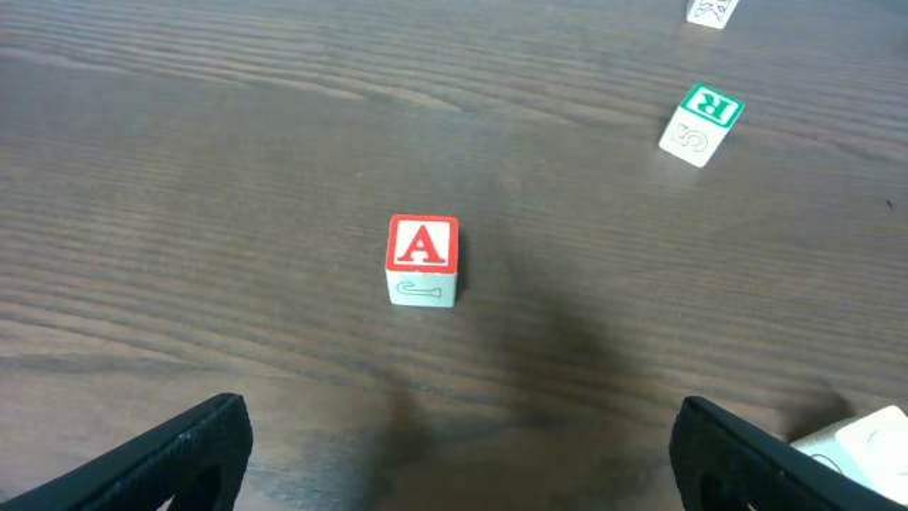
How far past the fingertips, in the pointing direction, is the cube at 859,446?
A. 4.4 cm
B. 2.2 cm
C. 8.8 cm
A.
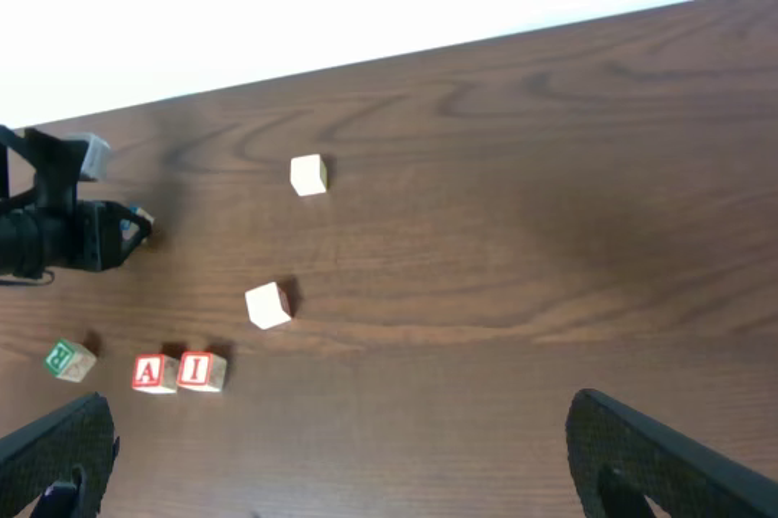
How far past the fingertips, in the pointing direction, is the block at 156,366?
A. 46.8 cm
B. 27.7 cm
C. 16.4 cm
B.
